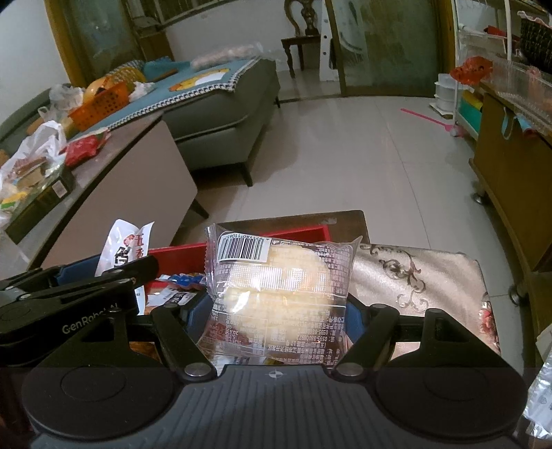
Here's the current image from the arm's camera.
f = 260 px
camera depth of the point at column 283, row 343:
10.9 cm
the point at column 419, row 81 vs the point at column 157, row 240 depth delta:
66.5 cm
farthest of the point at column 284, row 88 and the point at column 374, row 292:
the point at column 284, row 88
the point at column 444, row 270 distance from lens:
27.3 cm
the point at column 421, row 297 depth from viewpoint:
25.7 cm
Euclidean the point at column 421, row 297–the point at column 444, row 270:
5.5 cm
